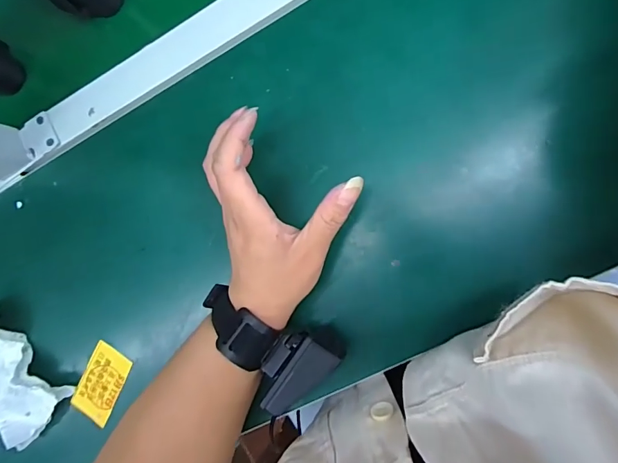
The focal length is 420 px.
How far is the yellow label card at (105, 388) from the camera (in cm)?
37.6
